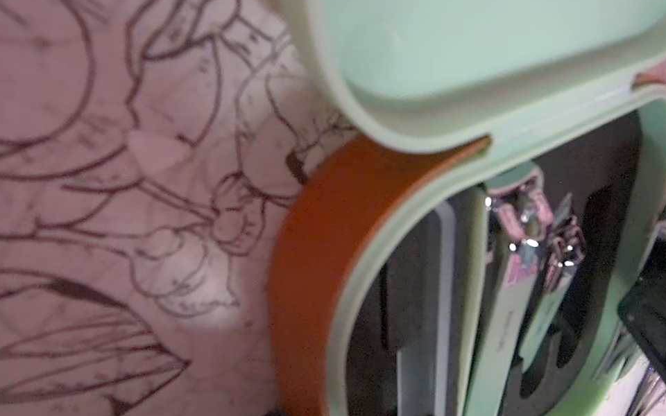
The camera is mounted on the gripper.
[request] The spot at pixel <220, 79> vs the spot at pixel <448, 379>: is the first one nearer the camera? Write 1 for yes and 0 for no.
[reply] 1
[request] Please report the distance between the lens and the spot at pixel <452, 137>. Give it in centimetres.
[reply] 6.5 cm.
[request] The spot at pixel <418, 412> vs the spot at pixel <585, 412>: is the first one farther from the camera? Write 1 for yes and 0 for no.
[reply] 0
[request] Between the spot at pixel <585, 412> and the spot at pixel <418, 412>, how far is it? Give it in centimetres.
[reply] 8.8 cm.
